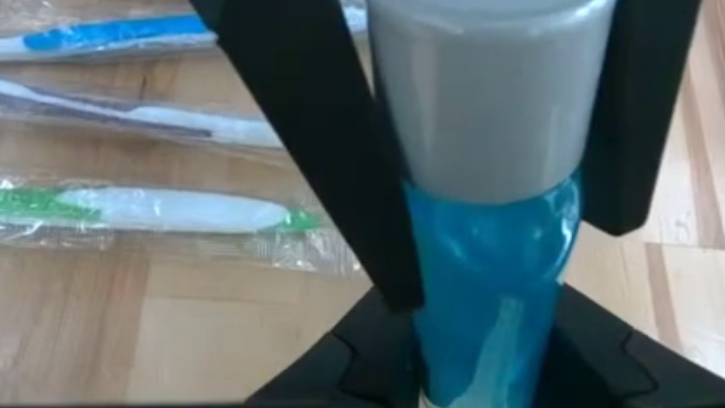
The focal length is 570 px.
> Next: the point at (253, 215) or the blue tube at pixel (490, 272), which is closer to the camera?
The blue tube at pixel (490, 272) is in front.
> So how far away from us is the point at (448, 40) in this picture? Measure in mm.
Its depth is about 41 mm.
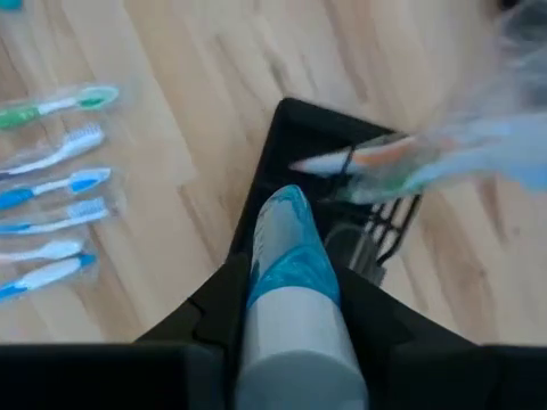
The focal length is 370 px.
> Next: the blue-capped tube at pixel (293, 284) or the wrapped toothbrush at pixel (429, 154), which is closer to the camera?
The blue-capped tube is in front.
> So how far away from us is the point at (222, 91) in this picture? Measure in mm.
Its depth is about 264 mm.
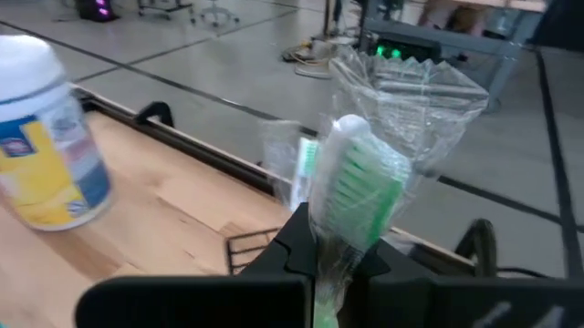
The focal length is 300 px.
> Next: the point at (205, 59) or the green-bristled toothbrush at pixel (351, 195), which is closer to the camera?
The green-bristled toothbrush at pixel (351, 195) is in front.
> So how far away from us is the point at (421, 21) in this picture? Measure in mm.
Its depth is about 2810 mm.
